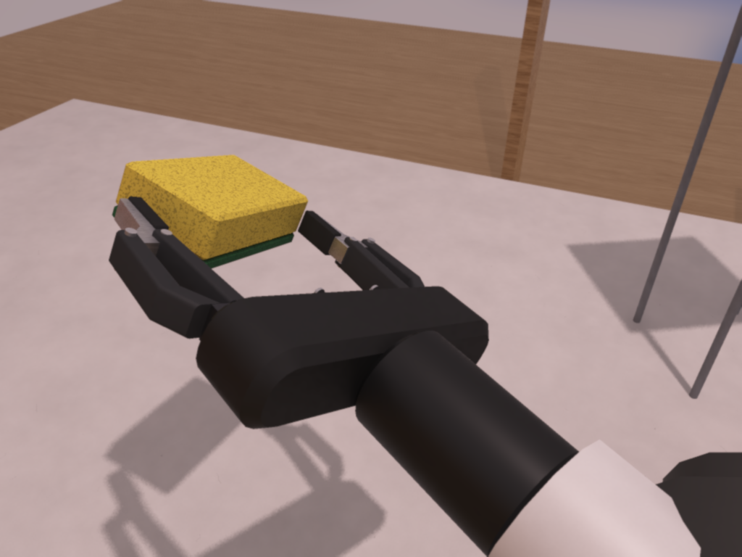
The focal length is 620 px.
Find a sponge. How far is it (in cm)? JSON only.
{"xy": [217, 204], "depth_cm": 28.1}
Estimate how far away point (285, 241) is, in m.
0.35
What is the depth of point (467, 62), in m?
4.00
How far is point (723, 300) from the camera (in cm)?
66.5
